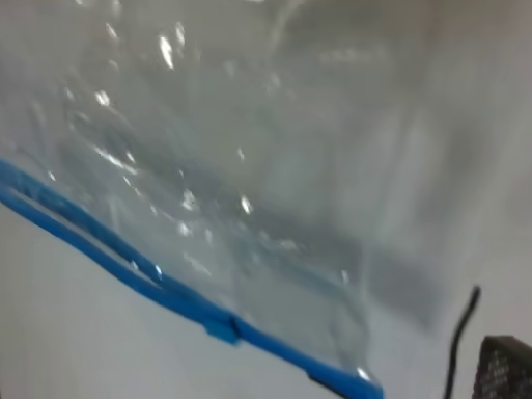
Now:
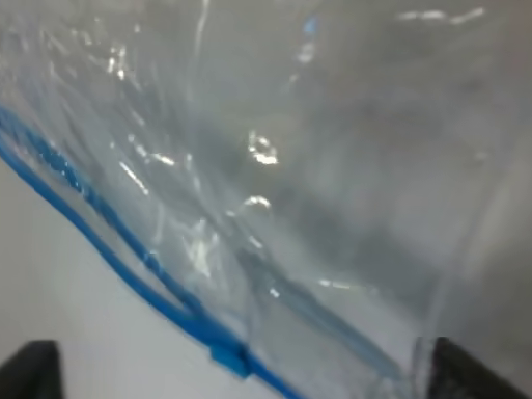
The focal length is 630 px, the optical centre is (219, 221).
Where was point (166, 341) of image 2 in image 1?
[152, 344]
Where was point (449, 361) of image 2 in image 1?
on the gripper
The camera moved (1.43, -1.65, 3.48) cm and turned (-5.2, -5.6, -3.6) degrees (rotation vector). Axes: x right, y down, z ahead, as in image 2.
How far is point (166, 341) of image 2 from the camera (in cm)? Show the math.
In image 1: (152, 344)
Lens distortion: small
With the camera's turn undone = (152, 344) rotated by (5.2, 5.6, 3.6) degrees = (209, 283)
Parallax in y = 283 - 341 = -58 px
Pixels from centre = 283 - 221 = 62 px
Depth = (focal length * move down - pixels from centre * move ahead) / parallax = (630 * (-1.65) - 62 * 3.48) / (-58) = (-1039.5 - 215.76) / (-58) = -1255.26 / (-58) = 21.6 cm
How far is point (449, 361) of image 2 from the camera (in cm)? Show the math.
In image 1: it moves with the camera, so can't triangulate
Estimated depth ≈ 10.5 cm
